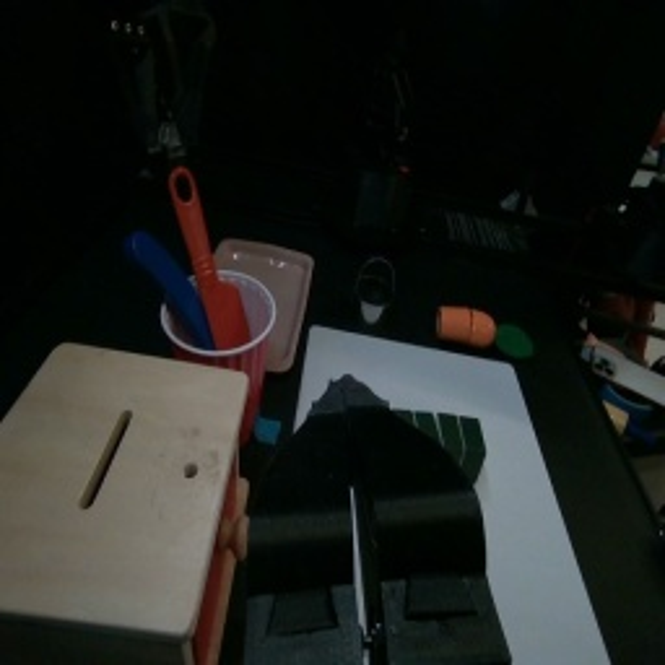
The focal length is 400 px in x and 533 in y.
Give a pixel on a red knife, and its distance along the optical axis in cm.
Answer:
(193, 240), 39.4 cm
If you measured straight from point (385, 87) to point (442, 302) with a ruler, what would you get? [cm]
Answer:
38.8
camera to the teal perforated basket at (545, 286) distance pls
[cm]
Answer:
no teal perforated basket in view
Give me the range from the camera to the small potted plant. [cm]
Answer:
not in frame
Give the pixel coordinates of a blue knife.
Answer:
(154, 271)
